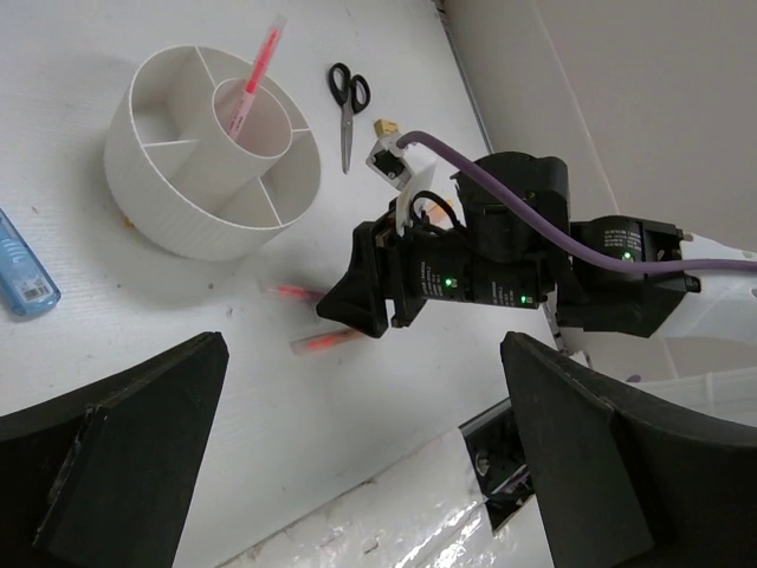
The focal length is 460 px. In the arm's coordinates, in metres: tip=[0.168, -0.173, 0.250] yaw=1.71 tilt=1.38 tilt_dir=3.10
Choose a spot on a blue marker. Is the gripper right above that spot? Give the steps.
Blue marker: at (30, 290)
Where the gripper would land: (140, 425)
Gap right in the image ≈ -0.085 m
Gap up in the image ≈ 0.073 m
Image right, in the arm's axes = (cos(yaw), sin(yaw)) = (cos(1.71), sin(1.71)) = (-0.139, 0.990)
Image up, in the arm's axes = (-sin(yaw), cos(yaw)) = (-0.990, -0.139)
Move = gap right × image right + gap up × image up = -0.085 × (-0.139, 0.990) + 0.073 × (-0.990, -0.139) = (-0.060, -0.094) m
Goal = tip + move = (0.168, -0.173) + (-0.060, -0.094) = (0.108, -0.267) m
Length of the move = √((-0.060)² + (-0.094)²) = 0.112 m
Lined up (within 0.02 m)? 0.112 ≥ 0.02, so no
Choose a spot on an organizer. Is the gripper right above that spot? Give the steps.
Organizer: at (208, 195)
Where the gripper would land: (140, 425)
Gap right in the image ≈ 0.002 m
Gap up in the image ≈ 0.163 m
Image right, in the arm's axes = (cos(yaw), sin(yaw)) = (cos(1.71), sin(1.71)) = (-0.139, 0.990)
Image up, in the arm's axes = (-sin(yaw), cos(yaw)) = (-0.990, -0.139)
Move = gap right × image right + gap up × image up = 0.002 × (-0.139, 0.990) + 0.163 × (-0.990, -0.139) = (-0.162, -0.021) m
Goal = tip + move = (0.168, -0.173) + (-0.162, -0.021) = (0.006, -0.194) m
Length of the move = √((-0.162)² + (-0.021)²) = 0.163 m
Lined up (within 0.02 m)? 0.163 ≥ 0.02, so no
